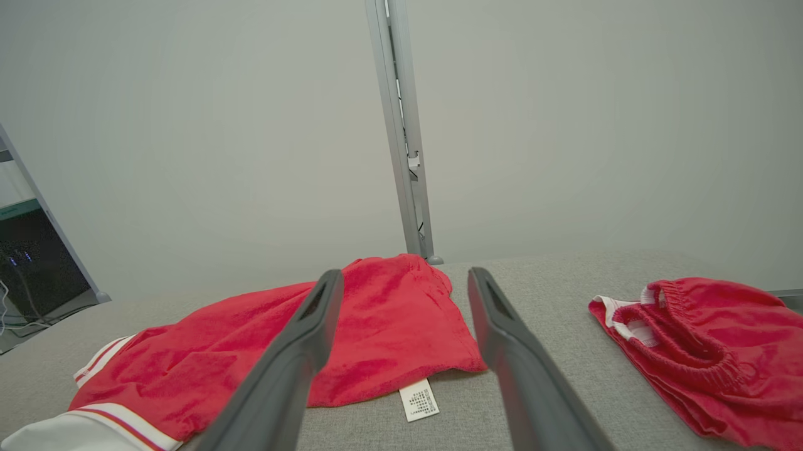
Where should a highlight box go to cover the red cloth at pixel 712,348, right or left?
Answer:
right
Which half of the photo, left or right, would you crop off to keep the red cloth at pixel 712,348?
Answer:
left
